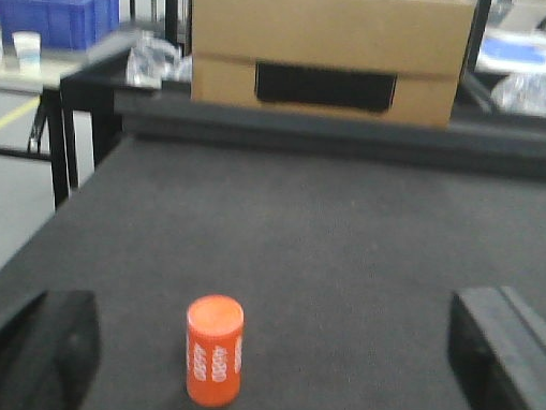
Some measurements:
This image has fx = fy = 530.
In the real scene, the blue crate at pixel [52, 10] and the cardboard box at pixel [329, 48] are separated by 34.3 inches, point to point.
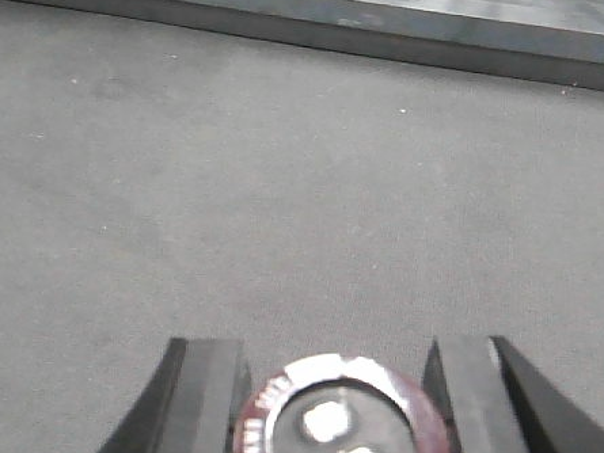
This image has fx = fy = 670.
In the real scene, the surface at [395, 178] and the dark grey table mat at pixel [311, 172] are separated by 3.6 inches, point to point.
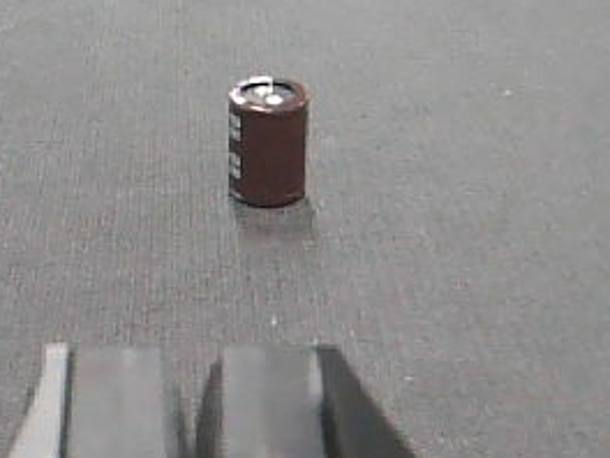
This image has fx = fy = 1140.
In the real scene, the surface at [437, 331] and the cylindrical capacitor at pixel [269, 142] are separated by 3.8 inches, point to point.
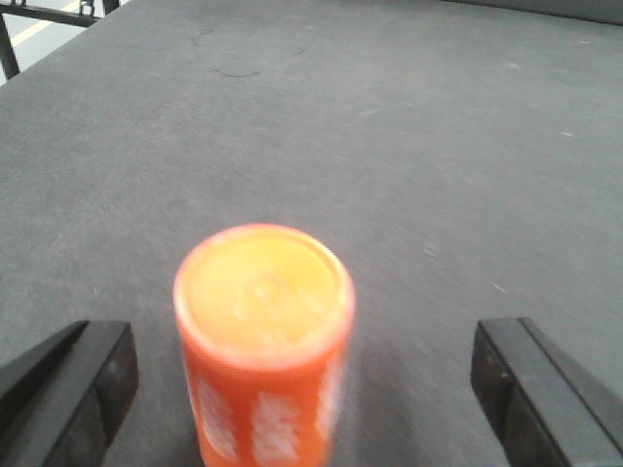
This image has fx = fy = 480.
In the real scene, the surface at [476, 218] and the upright orange cylinder at pixel [264, 303] are separated by 6.5 inches, point to point.
